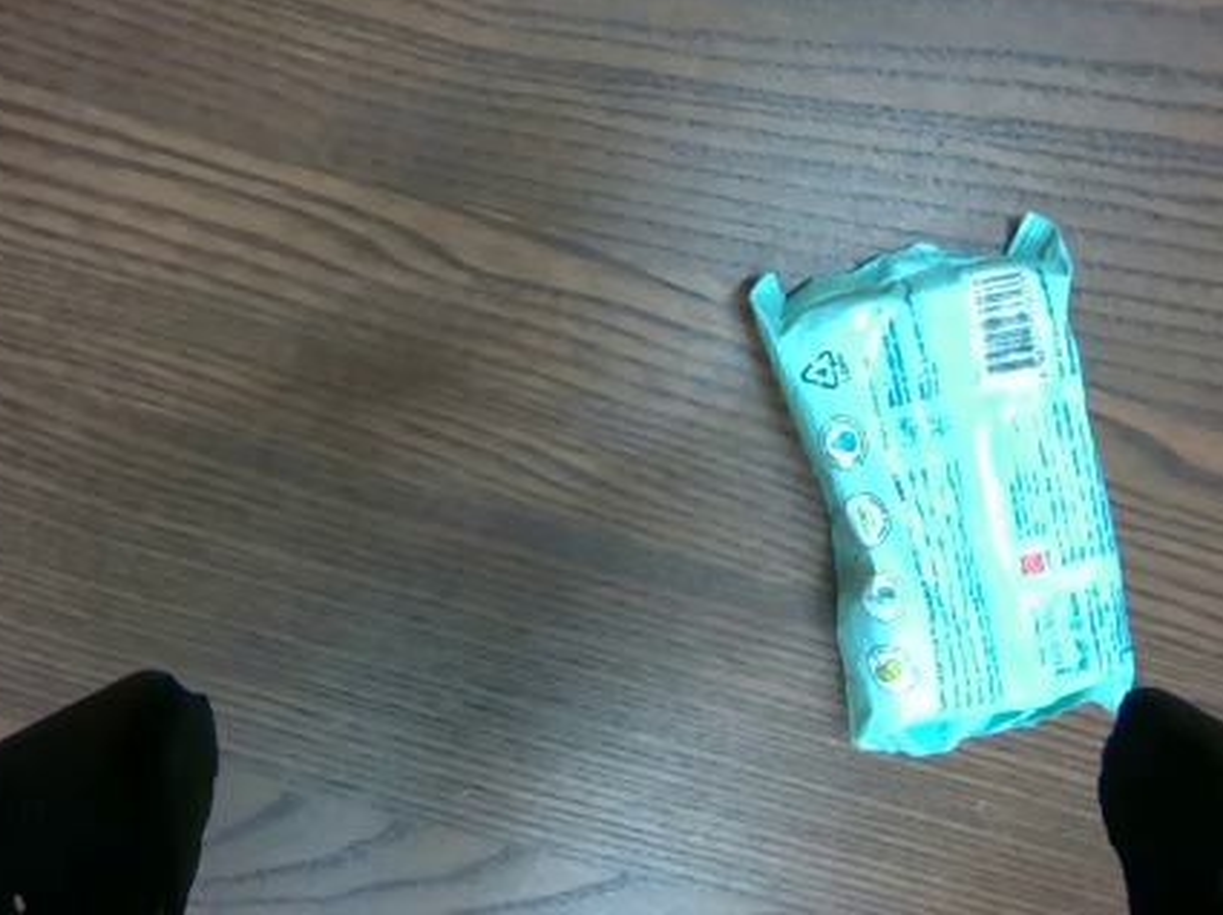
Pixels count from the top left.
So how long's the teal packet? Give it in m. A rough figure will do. 0.12 meters
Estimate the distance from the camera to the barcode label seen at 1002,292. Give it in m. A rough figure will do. 0.22 meters
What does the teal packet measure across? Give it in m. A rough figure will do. 0.07 meters
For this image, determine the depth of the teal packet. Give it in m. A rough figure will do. 0.22 meters
